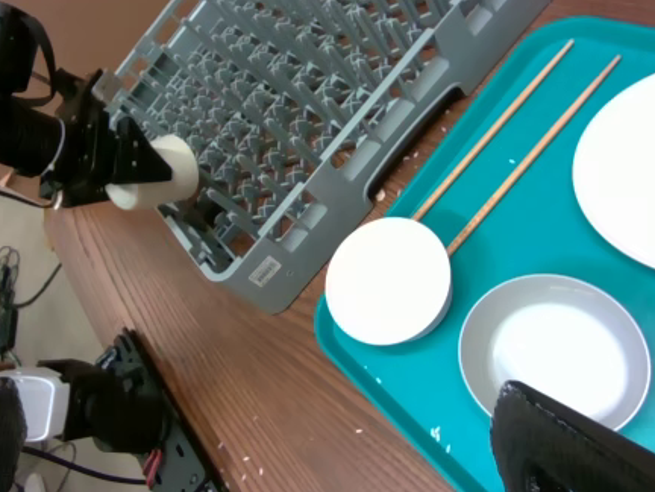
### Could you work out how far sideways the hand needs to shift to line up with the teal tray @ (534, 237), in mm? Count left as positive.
-245

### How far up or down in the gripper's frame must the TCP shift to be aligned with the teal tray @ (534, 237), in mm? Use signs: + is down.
118

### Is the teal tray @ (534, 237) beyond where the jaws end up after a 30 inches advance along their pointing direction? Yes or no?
no

